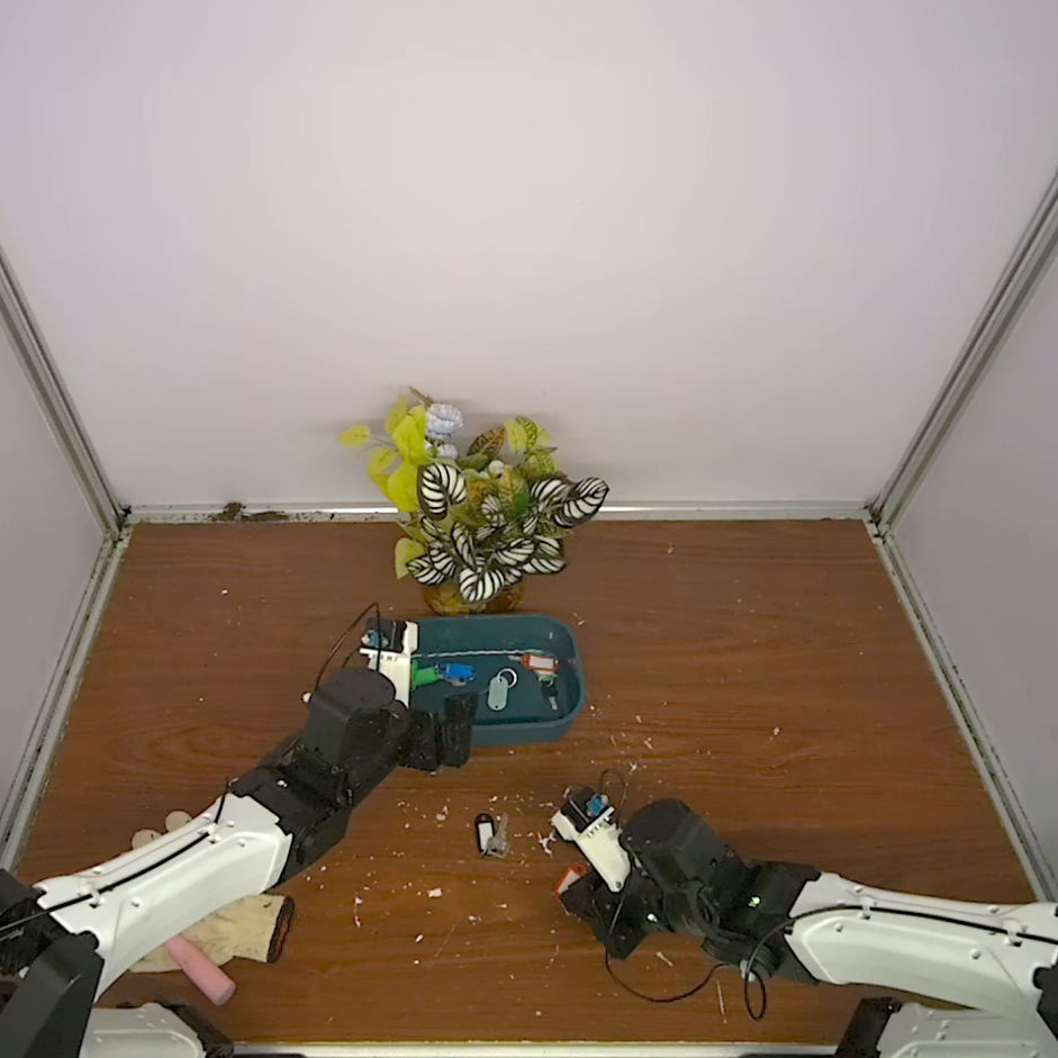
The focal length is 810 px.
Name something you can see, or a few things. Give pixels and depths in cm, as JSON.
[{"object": "black tag key", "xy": [490, 835], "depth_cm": 91.3}]
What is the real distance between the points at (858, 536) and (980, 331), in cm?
33.4
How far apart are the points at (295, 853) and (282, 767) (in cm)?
8.5
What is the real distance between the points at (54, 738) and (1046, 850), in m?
1.209
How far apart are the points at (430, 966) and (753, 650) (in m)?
0.578
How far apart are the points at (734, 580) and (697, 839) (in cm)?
57.6
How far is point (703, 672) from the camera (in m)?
1.062
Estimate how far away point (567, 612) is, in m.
1.121
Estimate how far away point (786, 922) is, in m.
0.603
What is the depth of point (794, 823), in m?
0.928
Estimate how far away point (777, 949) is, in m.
0.611
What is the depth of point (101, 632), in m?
1.112
